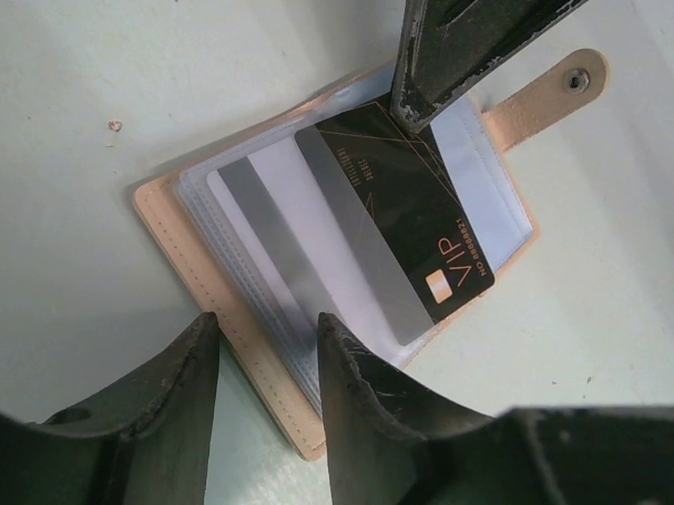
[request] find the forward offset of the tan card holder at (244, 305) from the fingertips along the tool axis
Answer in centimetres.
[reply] 0.7 cm
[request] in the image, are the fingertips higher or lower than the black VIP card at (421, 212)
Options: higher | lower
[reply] lower
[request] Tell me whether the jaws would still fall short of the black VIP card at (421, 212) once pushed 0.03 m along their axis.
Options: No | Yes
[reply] Yes
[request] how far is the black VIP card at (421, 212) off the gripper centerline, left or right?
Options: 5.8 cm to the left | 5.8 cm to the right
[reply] 5.8 cm to the right
